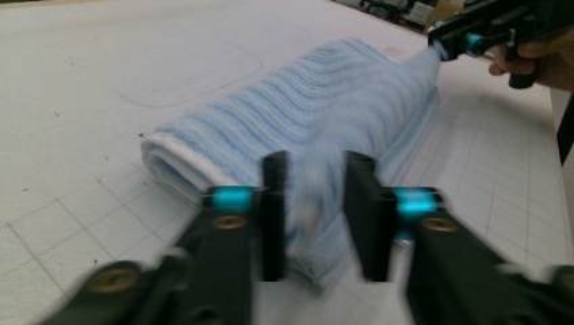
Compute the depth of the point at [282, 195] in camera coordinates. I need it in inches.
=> I'd estimate 3.1 in.
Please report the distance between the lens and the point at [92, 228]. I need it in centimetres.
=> 13.7 cm, roughly.
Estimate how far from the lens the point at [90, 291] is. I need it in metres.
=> It's about 0.049 m away.
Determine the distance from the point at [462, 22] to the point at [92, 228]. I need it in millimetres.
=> That's roughly 331 mm.
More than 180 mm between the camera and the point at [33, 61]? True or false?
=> true
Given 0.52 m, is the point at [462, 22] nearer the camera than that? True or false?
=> true
